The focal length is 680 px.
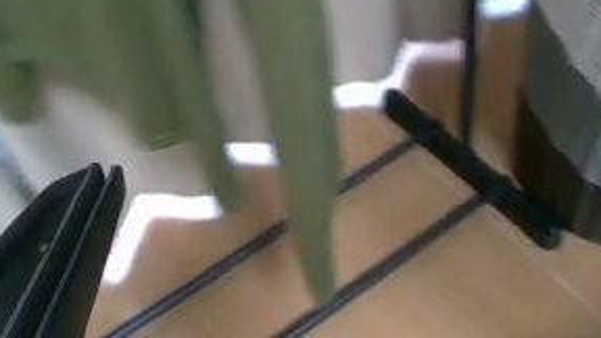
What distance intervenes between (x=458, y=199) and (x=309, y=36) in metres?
0.683

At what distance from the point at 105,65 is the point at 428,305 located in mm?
592

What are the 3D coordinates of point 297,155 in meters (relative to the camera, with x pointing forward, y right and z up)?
(0.507, -0.002, 0.009)

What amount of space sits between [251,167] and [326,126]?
672mm

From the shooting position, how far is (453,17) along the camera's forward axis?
1.248 meters

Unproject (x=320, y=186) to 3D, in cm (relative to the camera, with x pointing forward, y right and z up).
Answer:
(53.9, 1.6, -1.4)

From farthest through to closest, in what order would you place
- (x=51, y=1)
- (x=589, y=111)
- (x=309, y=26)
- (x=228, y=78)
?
(x=228, y=78)
(x=589, y=111)
(x=51, y=1)
(x=309, y=26)

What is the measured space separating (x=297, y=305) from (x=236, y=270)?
11.9cm

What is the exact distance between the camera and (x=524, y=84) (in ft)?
3.217

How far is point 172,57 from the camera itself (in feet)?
1.591

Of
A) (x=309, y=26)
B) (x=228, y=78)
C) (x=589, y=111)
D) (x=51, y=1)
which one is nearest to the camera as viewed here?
(x=309, y=26)

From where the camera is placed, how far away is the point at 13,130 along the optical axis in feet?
2.764

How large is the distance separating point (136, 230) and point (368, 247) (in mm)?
381

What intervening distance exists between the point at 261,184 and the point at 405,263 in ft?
0.950

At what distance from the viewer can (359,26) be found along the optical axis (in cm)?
112.4

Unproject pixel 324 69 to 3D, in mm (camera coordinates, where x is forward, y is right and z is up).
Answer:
(499, 17, 71)

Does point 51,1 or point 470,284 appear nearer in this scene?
point 51,1

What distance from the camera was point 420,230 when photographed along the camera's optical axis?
105.3cm

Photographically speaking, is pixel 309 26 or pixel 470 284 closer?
pixel 309 26

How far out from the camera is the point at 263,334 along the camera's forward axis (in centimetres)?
98.1

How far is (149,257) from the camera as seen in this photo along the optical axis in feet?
3.631

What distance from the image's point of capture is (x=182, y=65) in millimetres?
492

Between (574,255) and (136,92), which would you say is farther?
(574,255)
